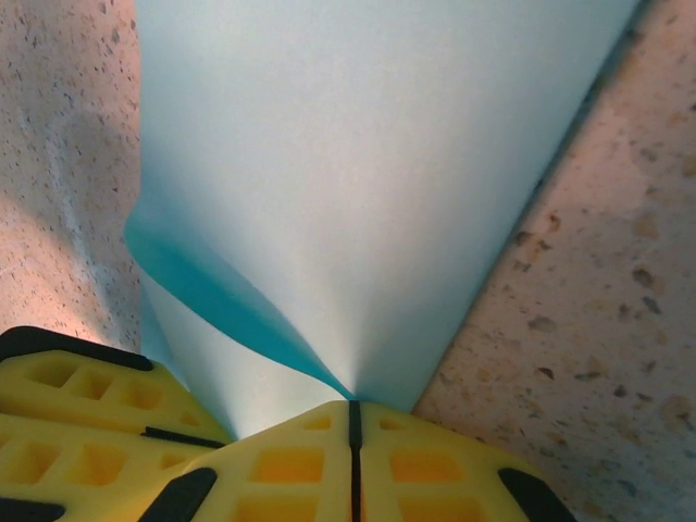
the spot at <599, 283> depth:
57 millimetres
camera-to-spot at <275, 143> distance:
83 millimetres
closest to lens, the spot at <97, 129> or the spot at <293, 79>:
the spot at <293, 79>
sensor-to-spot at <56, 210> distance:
164 millimetres
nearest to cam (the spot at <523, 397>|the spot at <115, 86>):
the spot at <523, 397>
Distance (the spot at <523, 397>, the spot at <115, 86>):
121 millimetres
